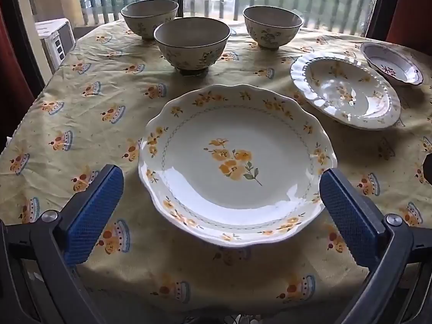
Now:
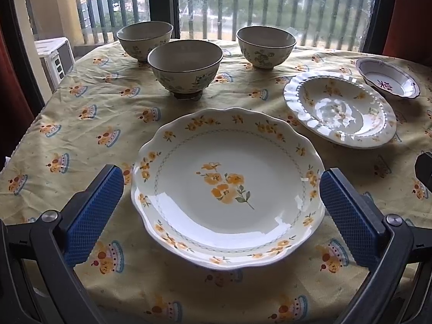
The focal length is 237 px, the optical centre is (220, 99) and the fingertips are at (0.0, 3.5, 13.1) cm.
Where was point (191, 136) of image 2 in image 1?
[198, 112]
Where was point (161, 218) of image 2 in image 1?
[170, 194]
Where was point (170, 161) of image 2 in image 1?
[177, 136]
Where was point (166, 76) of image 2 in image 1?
[173, 52]
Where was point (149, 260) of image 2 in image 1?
[156, 238]
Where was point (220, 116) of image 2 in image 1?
[228, 92]
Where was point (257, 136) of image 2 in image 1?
[265, 113]
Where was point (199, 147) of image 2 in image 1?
[206, 123]
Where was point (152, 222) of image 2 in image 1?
[160, 198]
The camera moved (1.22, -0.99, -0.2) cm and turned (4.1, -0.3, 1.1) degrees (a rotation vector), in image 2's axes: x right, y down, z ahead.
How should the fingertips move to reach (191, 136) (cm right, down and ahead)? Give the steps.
Same point in image 1: (198, 112)
Lens distortion: small
With the camera's turn undone = (198, 112) rotated by (-4.1, 0.3, -1.1) degrees = (200, 130)
Disparity in x = 200 - 191 = 9 px, too small to triangulate
Depth by eye ~ 31.1 cm
Right of the camera ~ -3.9 cm
Down from the camera ~ 5.0 cm
Offset = (right, down, depth) - fingertips = (-3.9, 5.0, 31.1) - (0.0, 3.5, 13.1) = (-3.9, 1.5, 18.0) cm
Would the fingertips close on that exact spot? no
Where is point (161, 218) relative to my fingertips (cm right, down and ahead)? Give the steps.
Same point in image 1: (170, 194)
Lens distortion: too large to triangulate
Depth by eye ~ 21.1 cm
Right of the camera ~ -5.9 cm
Down from the camera ~ 11.9 cm
Offset = (right, down, depth) - fingertips = (-5.9, 11.9, 21.1) - (0.0, 3.5, 13.1) = (-5.9, 8.4, 8.0) cm
Would the fingertips close on that exact spot? no
